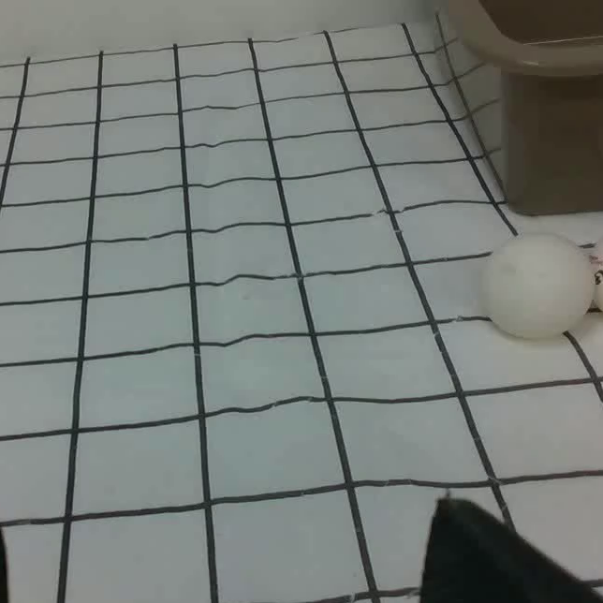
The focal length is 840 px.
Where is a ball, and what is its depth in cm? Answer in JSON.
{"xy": [536, 288], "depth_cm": 30.6}
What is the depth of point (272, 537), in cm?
27.0
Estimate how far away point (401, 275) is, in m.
0.361
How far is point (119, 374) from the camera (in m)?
0.331
